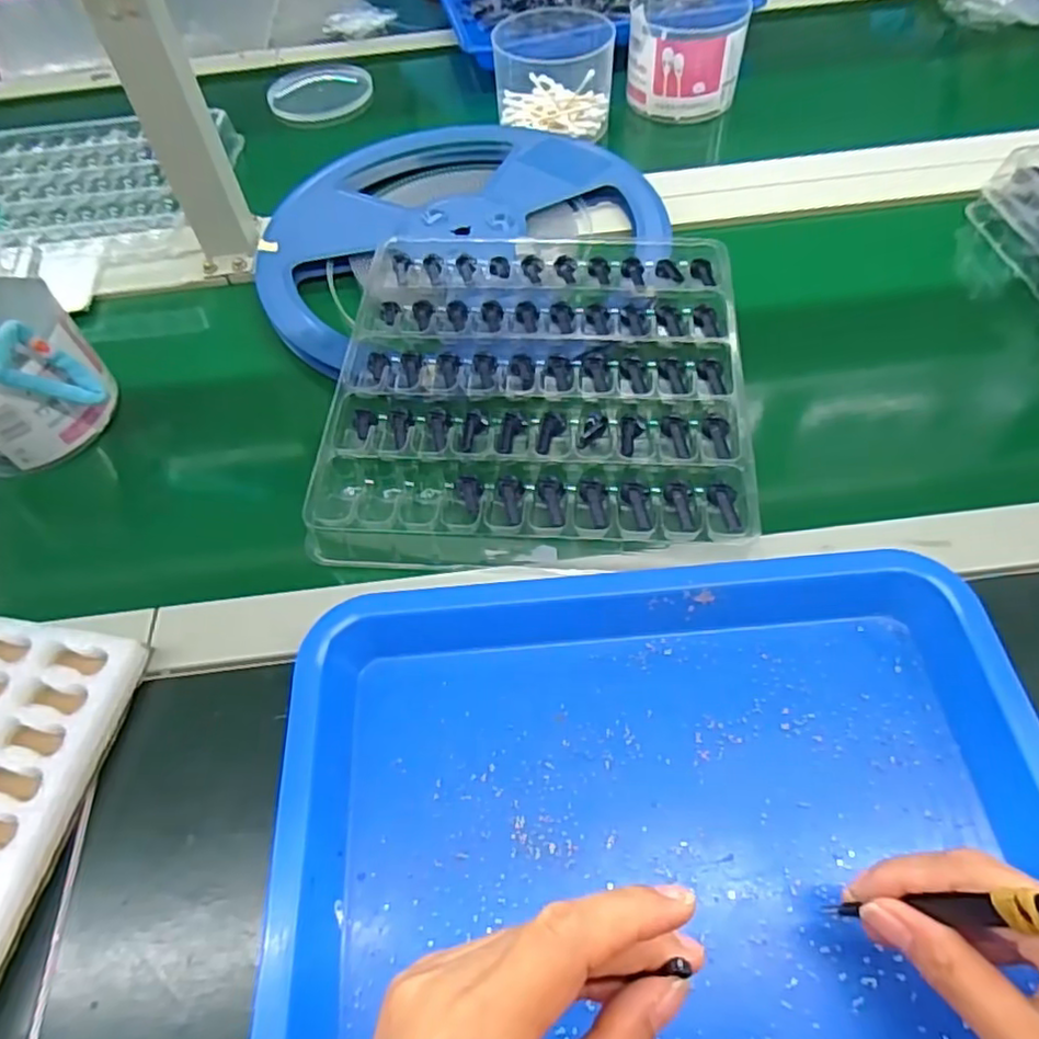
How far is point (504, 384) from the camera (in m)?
0.437
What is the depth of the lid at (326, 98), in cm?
73.6
